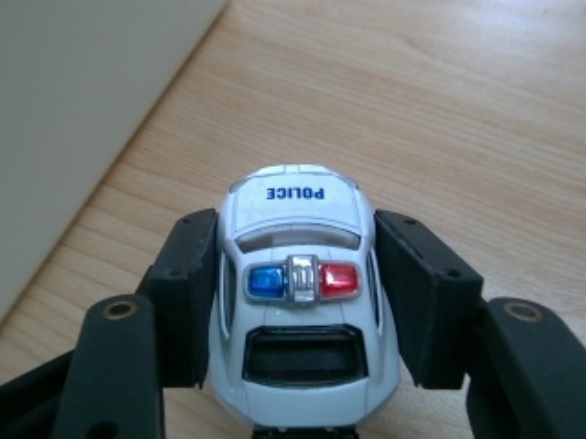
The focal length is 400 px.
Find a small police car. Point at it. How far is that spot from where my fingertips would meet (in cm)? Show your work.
Where the fingertips would meet: pixel (292, 242), depth: about 11.2 cm
Small police car: pixel (303, 370), depth: about 7.6 cm
Ahead = object depth - fingertip depth = 7.6 - 11.2 = -3.6 cm
Right of the fingertips: about -0.1 cm
Down from the fingertips: about 2.3 cm
Straight-line distance = sqrt(ahead^2 + right^2 + down^2) = sqrt((-3.6)^2 + (-0.1)^2 + 2.3^2) = 4.3 cm
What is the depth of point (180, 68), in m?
0.177
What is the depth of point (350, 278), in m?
0.082
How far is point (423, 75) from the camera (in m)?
0.164
